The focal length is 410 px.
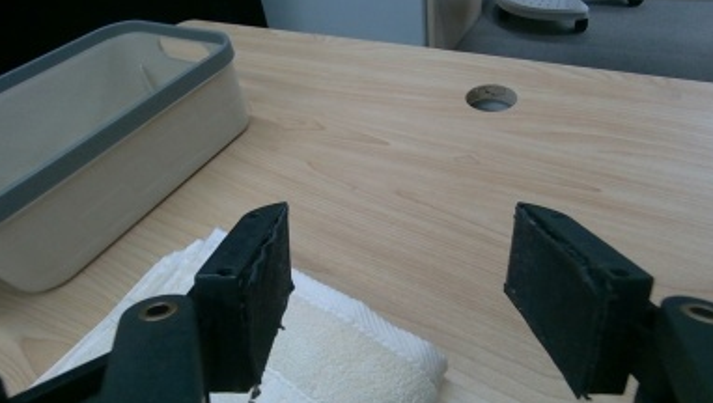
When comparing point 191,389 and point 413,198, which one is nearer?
point 191,389

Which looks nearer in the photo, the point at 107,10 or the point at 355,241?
the point at 355,241

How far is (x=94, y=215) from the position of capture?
306 mm

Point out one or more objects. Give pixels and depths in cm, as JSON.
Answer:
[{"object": "bin", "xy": [90, 159], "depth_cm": 28.7}]

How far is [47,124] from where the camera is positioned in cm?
42.2

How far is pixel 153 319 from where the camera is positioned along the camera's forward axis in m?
0.06

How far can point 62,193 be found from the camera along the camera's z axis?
0.919 ft

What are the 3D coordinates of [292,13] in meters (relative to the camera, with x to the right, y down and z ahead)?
(-0.259, -0.761, 1.651)

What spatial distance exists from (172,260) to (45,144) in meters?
0.28

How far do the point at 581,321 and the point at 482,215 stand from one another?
231mm

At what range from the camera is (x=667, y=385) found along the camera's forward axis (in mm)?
59

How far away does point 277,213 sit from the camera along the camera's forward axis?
0.302 ft

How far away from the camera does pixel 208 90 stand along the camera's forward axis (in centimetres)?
35.7

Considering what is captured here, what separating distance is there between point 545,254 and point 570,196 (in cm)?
24.5

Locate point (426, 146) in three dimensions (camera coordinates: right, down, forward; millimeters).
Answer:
(62, -49, 359)

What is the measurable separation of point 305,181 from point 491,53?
148.5 cm

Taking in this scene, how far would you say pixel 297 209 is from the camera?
328mm

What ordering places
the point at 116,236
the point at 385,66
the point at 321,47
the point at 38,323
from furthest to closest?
the point at 321,47 → the point at 385,66 → the point at 116,236 → the point at 38,323
